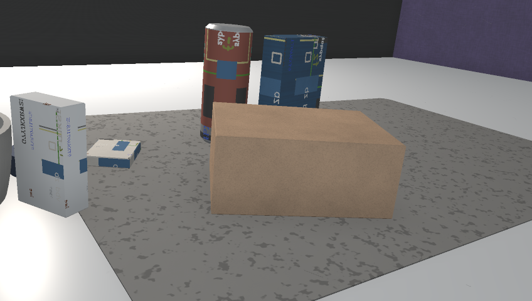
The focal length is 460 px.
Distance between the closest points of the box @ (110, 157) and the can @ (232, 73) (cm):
7.6
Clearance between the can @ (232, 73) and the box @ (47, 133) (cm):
19.7
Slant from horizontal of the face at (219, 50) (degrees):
90
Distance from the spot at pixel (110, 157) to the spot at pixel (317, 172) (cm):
20.2
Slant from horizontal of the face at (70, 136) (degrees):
90
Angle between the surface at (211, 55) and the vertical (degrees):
0
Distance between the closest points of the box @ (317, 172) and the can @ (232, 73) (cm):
5.8
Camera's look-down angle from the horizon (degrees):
18
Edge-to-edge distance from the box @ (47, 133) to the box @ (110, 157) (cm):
6.5
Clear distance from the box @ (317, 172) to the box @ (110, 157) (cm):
7.4
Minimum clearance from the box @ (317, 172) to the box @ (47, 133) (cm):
9.4
